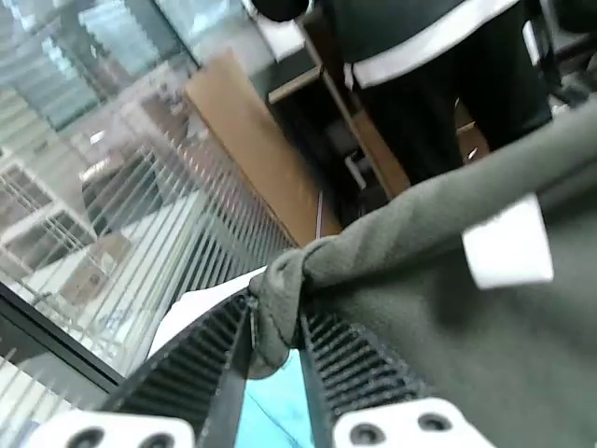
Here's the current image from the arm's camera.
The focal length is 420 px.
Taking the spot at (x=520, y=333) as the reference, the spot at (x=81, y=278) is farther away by 0.716 m.
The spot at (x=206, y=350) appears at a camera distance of 0.100 m.
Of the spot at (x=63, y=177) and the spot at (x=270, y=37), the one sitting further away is the spot at (x=270, y=37).
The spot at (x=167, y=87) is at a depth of 1.310 m.
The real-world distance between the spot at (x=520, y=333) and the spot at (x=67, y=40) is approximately 1.214 m.
